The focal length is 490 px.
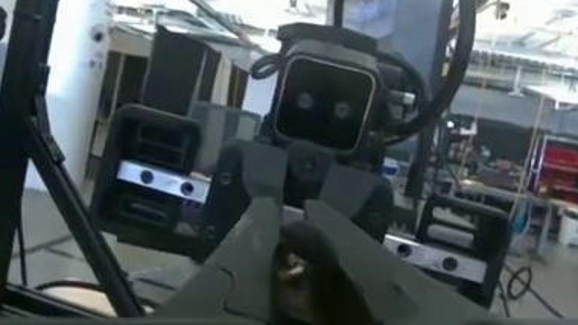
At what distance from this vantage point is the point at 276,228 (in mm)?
90

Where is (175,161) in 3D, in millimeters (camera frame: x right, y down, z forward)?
(-55, 0, 235)

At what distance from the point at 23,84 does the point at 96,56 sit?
3.972 meters

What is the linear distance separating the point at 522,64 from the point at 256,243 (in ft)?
16.285

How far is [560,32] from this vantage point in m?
4.394

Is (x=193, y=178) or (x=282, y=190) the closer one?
(x=282, y=190)

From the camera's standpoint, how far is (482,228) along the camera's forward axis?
0.222m

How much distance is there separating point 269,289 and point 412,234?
6.58 inches

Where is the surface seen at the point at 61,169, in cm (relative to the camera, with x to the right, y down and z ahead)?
(-24.2, 0.8, 50.2)

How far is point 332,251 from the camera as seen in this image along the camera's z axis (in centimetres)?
8.1

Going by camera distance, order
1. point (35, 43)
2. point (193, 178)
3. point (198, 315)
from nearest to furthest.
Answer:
1. point (198, 315)
2. point (193, 178)
3. point (35, 43)

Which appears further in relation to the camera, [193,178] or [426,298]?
[193,178]

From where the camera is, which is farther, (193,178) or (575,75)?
(575,75)

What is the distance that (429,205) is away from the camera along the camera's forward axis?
0.230 meters

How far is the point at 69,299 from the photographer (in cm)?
59.1

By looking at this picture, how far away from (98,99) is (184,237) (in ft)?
14.431

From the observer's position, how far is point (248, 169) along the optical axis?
0.639 ft

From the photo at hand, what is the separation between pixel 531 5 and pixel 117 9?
12.167 feet

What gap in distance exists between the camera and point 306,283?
0.096 m

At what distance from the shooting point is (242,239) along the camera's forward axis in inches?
3.30

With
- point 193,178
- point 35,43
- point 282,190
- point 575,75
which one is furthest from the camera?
point 575,75

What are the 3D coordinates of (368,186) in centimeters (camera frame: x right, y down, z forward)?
(3.2, 0.9, 20.7)

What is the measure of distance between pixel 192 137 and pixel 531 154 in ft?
16.081
